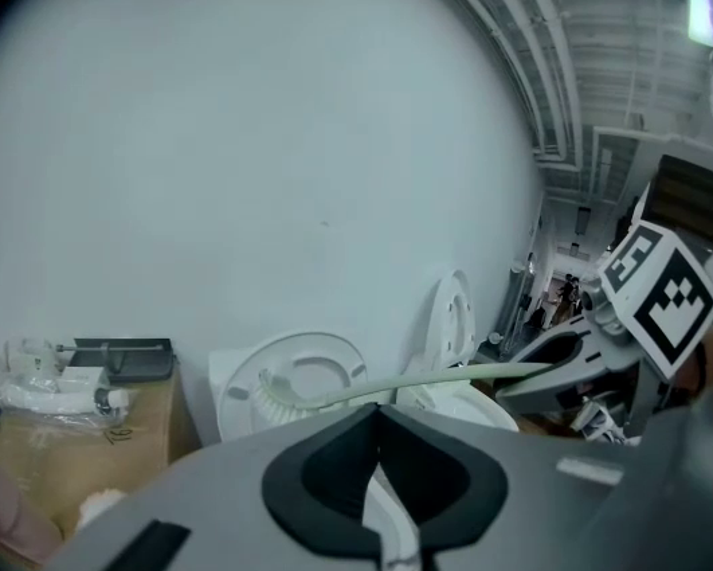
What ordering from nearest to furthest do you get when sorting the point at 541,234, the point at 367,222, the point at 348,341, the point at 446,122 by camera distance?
the point at 348,341, the point at 367,222, the point at 446,122, the point at 541,234

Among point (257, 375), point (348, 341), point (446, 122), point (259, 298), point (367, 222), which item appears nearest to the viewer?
point (257, 375)

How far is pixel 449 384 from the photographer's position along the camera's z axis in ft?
2.977

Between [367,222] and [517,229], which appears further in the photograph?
[517,229]

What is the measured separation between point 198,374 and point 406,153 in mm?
1024

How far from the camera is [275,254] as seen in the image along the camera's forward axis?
0.549m

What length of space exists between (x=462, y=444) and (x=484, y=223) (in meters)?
1.467

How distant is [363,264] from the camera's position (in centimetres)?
72.5

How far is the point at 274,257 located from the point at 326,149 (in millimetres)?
348

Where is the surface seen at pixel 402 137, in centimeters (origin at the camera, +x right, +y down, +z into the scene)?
(16.2, -55.9, 66.9)

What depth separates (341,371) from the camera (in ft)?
1.497

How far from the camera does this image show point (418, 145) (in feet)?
2.359

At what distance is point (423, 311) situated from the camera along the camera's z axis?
102.4 cm

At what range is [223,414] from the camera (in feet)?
0.994

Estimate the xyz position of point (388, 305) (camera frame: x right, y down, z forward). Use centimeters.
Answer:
(13.8, 8.6, 85.8)

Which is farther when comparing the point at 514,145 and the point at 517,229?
the point at 517,229

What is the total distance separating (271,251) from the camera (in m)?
0.542

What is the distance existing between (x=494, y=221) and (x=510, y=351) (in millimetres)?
1534

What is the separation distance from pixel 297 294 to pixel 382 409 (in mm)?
559

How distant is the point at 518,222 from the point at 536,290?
2756 millimetres

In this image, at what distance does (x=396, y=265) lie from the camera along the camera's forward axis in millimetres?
822

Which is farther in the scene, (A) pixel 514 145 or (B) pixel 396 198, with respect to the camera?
(A) pixel 514 145

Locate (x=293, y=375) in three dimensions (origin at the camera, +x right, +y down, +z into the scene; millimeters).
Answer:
(-137, 189, 398)
